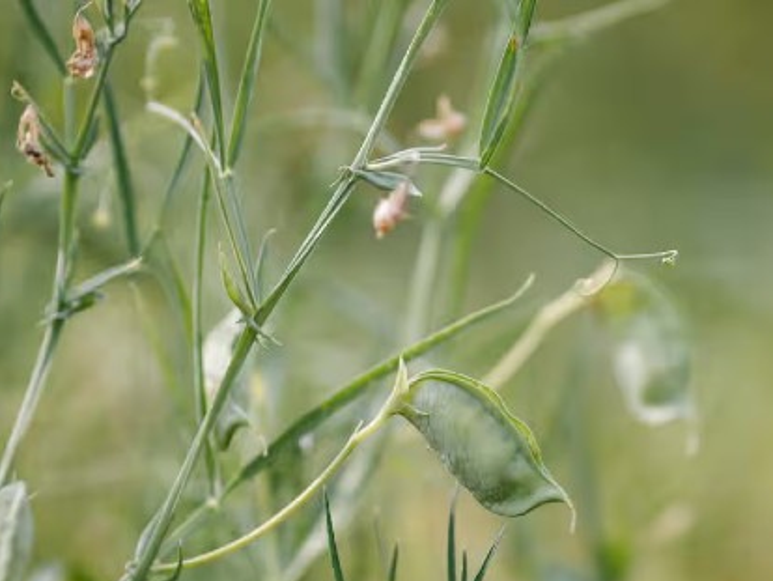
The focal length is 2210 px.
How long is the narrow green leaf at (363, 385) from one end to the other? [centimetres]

6.5 cm.

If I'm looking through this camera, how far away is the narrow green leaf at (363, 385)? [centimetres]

39.4 cm.

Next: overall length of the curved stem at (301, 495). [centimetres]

5.0 cm.

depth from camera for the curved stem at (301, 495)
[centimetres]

36.8 cm.

